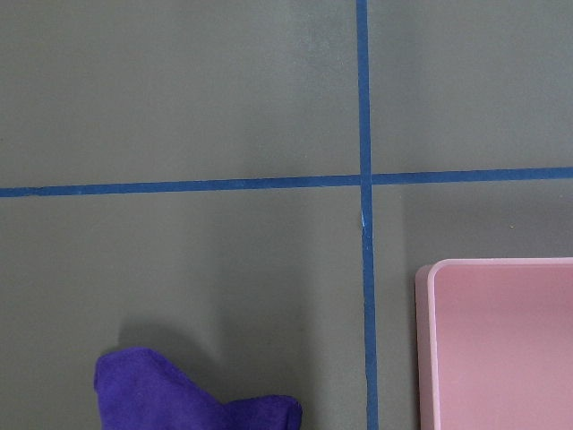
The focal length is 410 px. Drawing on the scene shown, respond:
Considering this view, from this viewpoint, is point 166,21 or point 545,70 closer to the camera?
point 545,70

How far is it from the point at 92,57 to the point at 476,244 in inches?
16.84

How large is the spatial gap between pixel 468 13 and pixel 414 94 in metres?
0.092

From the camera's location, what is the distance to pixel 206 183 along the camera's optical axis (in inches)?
16.20

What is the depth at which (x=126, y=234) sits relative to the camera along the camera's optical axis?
0.418 m

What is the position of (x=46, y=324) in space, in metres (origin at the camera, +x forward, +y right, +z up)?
(0.421, -0.246, -0.113)

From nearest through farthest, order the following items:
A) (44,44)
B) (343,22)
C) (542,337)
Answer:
(542,337), (343,22), (44,44)

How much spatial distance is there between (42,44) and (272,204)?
30.8 centimetres

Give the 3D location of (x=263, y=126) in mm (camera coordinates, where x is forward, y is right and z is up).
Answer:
(408, -24, 86)

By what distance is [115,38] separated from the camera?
435 millimetres

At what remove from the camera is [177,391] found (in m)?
0.346

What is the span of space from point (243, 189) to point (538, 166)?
27.3cm

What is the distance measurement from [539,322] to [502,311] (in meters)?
0.032

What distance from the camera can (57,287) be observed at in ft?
1.387

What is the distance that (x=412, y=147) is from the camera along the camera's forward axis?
0.389 metres

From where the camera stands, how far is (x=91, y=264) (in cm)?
42.0

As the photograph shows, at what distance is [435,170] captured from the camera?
38.5cm

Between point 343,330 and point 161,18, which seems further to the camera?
point 161,18

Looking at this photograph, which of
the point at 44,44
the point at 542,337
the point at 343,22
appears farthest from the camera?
the point at 44,44

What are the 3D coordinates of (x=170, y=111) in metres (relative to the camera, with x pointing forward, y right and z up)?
(0.421, -0.119, 0.104)

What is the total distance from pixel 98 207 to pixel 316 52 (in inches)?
10.59

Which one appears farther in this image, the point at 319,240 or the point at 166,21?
the point at 166,21

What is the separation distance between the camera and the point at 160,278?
0.410 m
